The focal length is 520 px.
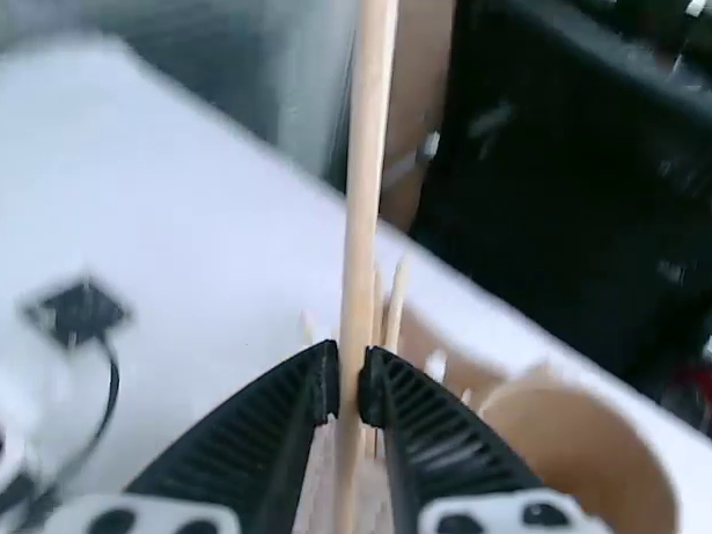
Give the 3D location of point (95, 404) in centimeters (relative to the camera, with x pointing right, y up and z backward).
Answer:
(-16.9, -9.0, -34.5)

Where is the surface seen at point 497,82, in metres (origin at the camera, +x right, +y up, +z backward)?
(0.171, 0.222, -0.630)

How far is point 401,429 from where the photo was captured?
98 mm

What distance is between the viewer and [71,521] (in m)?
0.07

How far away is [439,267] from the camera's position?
0.48 metres

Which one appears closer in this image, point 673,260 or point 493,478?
point 493,478

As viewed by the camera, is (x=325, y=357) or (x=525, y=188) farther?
(x=525, y=188)

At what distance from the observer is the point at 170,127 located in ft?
1.76

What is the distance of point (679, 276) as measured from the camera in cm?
58.7

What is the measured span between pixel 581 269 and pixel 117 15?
0.68 metres

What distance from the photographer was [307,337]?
39.2 centimetres

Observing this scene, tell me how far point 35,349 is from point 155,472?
335mm

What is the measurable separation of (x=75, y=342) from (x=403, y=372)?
32.7 centimetres

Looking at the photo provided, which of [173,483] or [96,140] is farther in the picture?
[96,140]

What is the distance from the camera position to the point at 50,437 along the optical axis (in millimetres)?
328

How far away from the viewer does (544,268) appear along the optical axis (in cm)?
70.0

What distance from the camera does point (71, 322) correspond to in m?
0.38

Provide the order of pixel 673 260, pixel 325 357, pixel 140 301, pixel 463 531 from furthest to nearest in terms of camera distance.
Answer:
pixel 673 260 > pixel 140 301 > pixel 325 357 > pixel 463 531

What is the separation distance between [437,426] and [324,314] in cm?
32.7

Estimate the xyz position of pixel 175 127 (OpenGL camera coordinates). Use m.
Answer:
(-0.184, 0.141, -0.539)

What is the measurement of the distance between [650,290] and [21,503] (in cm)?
63.7

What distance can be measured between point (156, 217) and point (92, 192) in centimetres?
6.2

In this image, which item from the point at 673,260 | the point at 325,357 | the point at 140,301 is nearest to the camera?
the point at 325,357
